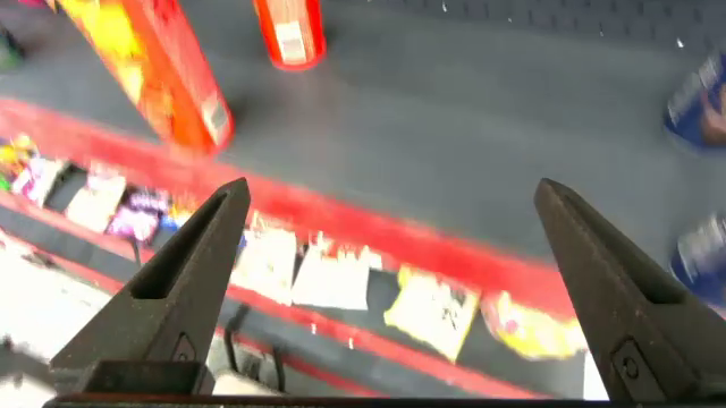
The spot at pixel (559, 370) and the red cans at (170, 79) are 69.3 centimeters apart.
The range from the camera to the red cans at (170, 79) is 27.0 centimeters.
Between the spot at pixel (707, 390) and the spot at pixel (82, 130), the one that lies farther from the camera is the spot at pixel (82, 130).
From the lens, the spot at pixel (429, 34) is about 42.0 centimeters away.
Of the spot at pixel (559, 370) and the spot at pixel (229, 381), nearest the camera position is the spot at pixel (559, 370).
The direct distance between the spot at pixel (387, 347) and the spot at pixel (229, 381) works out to 47.6 centimeters.
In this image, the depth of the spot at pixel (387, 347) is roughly 66.4 centimeters.
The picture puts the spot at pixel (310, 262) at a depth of 70.4 centimeters.
